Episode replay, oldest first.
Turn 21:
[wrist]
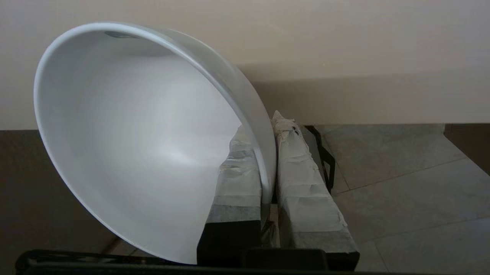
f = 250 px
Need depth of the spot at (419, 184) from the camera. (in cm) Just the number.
111.5
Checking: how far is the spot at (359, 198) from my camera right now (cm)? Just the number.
122.0
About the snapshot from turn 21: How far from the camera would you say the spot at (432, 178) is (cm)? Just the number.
109.0
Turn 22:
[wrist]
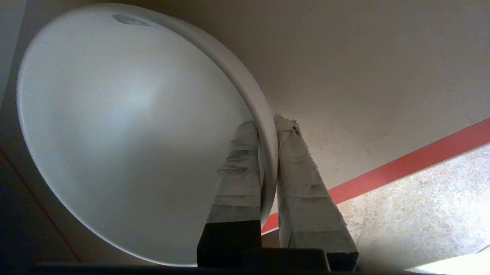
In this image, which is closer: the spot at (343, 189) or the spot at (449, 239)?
spot at (343, 189)
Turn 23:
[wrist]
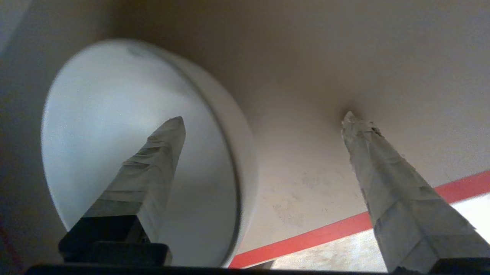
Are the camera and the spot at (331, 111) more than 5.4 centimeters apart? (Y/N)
Y
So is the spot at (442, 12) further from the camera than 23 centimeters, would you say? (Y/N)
N
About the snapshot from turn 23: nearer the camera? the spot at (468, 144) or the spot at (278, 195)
spot at (468, 144)
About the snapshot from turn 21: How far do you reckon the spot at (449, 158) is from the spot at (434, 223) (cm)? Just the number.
35.8
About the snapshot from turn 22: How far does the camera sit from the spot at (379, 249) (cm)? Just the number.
62.9
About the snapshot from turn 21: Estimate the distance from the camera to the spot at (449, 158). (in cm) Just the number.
103.7
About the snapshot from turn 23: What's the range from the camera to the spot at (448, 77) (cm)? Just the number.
10.4
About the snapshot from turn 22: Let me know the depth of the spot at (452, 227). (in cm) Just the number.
53.6
